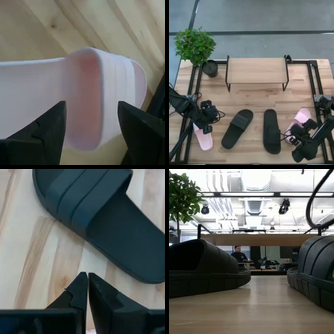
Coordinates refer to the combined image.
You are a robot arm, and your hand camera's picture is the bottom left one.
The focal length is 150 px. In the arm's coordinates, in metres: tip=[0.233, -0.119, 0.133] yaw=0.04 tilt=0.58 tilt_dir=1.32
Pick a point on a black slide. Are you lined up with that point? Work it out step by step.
Black slide: pixel (110, 219)
Going straight down, the gripper lands at: (65, 281)
Offset right in the picture: about 0.066 m
Offset up in the picture: about 0.095 m
Picture right, in the arm's axes = (cos(yaw), sin(yaw)) = (cos(0.04), sin(0.04)) = (0.999, 0.040)
Picture up, in the arm's axes = (-sin(yaw), cos(yaw)) = (-0.040, 0.999)
Move = offset right * picture right + offset up * picture up = 0.066 * (0.999, 0.040) + 0.095 * (-0.040, 0.999) = (0.062, 0.098) m
New position = tip + move = (0.233, -0.119) + (0.062, 0.098) = (0.295, -0.021) m
Length of the move = sqrt(0.062^2 + 0.098^2) = 0.116 m
Lined up (within 0.02 m)? 0.116 >= 0.02, so no
